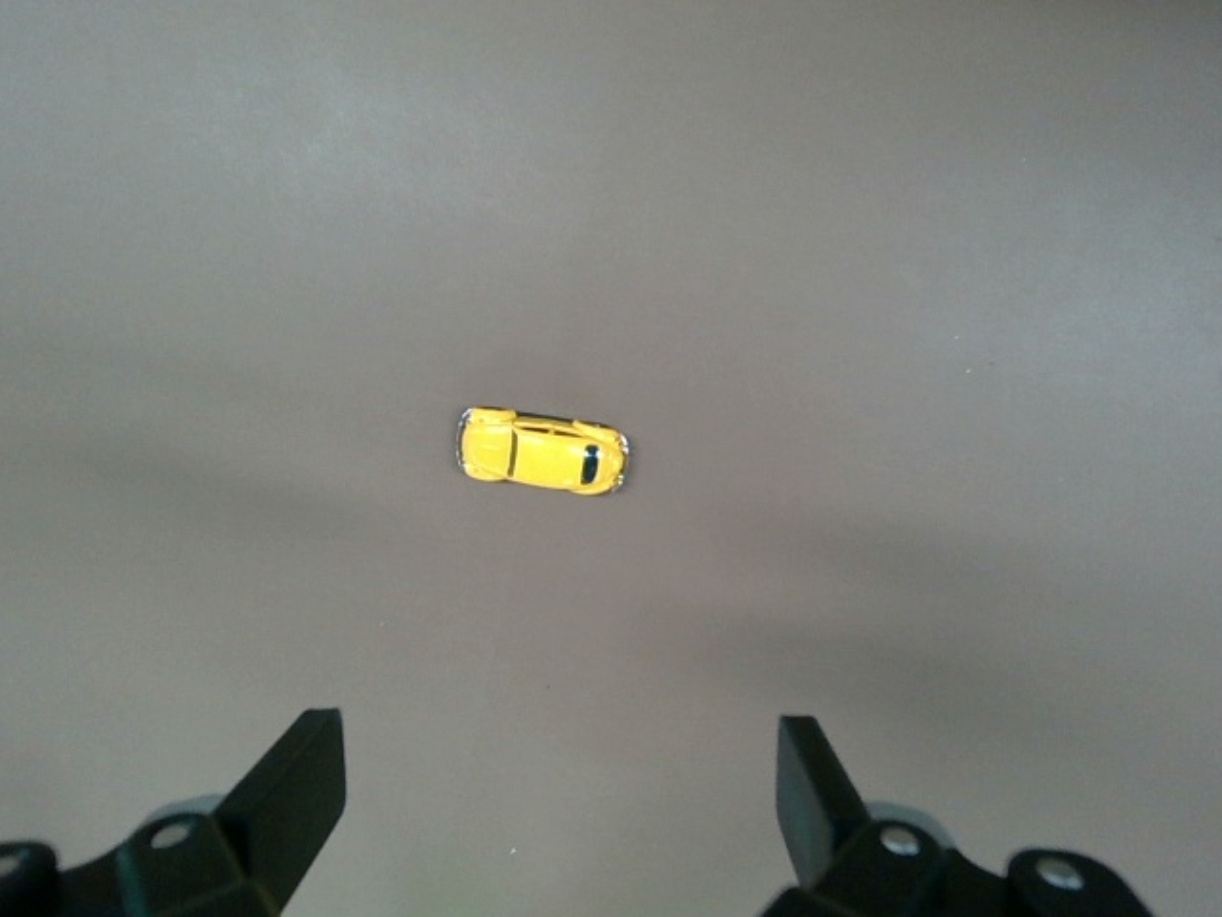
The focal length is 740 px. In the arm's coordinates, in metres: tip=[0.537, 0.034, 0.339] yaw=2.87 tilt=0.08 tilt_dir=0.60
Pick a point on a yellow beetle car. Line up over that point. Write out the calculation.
Yellow beetle car: at (579, 457)
Where the gripper would land: (620, 463)
Gap right in the picture ~ -0.025 m
Gap up in the picture ~ 0.008 m
Picture right, in the arm's axes = (cos(yaw), sin(yaw)) = (cos(2.87), sin(2.87)) = (-0.963, 0.268)
Picture up, in the arm's axes = (-sin(yaw), cos(yaw)) = (-0.268, -0.963)
Move = gap right * picture right + gap up * picture up = -0.025 * (-0.963, 0.268) + 0.008 * (-0.268, -0.963) = (0.022, -0.014) m
Goal = tip + move = (0.537, 0.034) + (0.022, -0.014) = (0.559, 0.020) m
Length of the move = sqrt(0.022**2 + (-0.014)**2) = 0.026 m
Lined up to begin with (within 0.02 m)? 0.026 >= 0.02, so no
